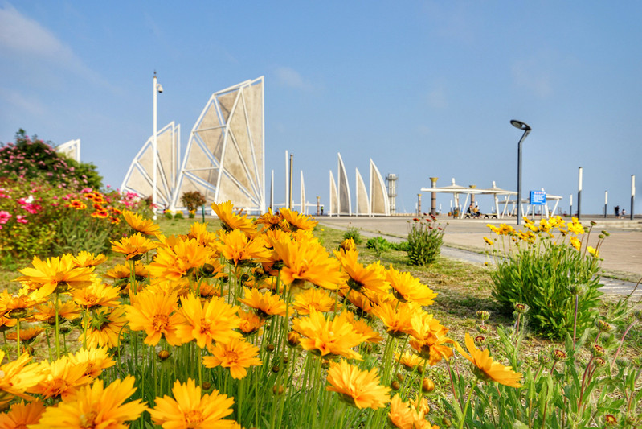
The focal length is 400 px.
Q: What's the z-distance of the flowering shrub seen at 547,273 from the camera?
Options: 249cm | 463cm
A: 249cm
